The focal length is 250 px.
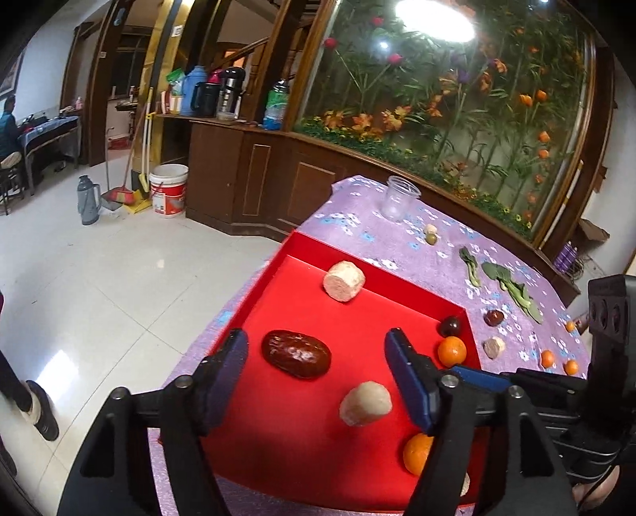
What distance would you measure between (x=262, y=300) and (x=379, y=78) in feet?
4.632

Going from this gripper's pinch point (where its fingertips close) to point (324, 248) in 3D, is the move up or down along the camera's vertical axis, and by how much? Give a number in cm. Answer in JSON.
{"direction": "up", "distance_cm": 5.5}

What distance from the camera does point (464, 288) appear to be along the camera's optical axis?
0.363 meters

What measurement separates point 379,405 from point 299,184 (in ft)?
4.680

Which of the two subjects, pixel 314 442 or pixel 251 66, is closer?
pixel 314 442

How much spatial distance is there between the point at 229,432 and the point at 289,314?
0.118 meters

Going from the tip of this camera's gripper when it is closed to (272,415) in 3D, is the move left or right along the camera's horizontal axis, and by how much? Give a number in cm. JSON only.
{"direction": "left", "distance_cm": 2.9}

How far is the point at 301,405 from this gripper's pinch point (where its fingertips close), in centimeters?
6.9

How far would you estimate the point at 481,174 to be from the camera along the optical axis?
1.162 meters

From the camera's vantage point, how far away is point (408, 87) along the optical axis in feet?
3.307

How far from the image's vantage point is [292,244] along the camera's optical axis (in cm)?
26.9

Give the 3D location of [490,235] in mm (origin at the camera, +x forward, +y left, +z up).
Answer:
(1231, -1075, 200)

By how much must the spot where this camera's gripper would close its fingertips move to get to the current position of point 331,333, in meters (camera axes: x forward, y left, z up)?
(0.086, -0.013, -0.025)

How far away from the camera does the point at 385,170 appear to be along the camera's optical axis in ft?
4.047

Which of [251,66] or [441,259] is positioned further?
[251,66]

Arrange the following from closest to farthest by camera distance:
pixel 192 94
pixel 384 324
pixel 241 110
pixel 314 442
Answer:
pixel 314 442 → pixel 384 324 → pixel 192 94 → pixel 241 110

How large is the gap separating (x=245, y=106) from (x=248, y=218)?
761 mm

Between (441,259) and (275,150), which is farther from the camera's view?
(275,150)

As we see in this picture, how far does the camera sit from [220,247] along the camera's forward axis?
1455 millimetres

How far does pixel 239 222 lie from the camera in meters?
1.557

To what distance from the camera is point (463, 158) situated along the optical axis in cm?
115.2

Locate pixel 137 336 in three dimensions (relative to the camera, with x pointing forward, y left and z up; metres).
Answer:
(0.834, 0.792, -0.305)

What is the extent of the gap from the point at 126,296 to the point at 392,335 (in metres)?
1.316

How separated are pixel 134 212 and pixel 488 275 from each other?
209.3 centimetres

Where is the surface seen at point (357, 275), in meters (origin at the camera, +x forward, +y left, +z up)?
(0.243, -0.040, -0.008)

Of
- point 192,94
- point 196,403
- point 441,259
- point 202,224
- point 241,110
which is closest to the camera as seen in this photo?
point 196,403

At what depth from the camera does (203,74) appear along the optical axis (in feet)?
3.484
